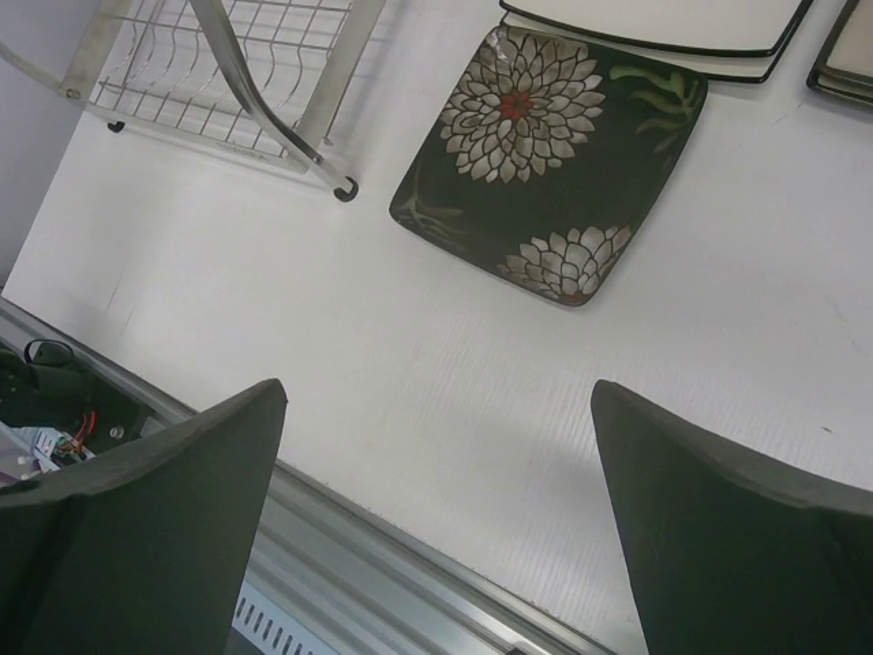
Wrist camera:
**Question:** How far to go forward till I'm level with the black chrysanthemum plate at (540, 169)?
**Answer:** About 29 centimetres, forward only.

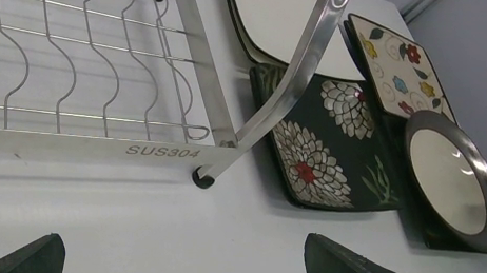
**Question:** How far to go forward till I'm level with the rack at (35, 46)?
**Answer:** About 28 centimetres, forward only.

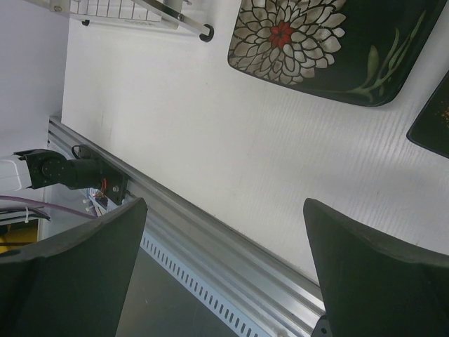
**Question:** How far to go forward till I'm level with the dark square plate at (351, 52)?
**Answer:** About 18 centimetres, forward only.

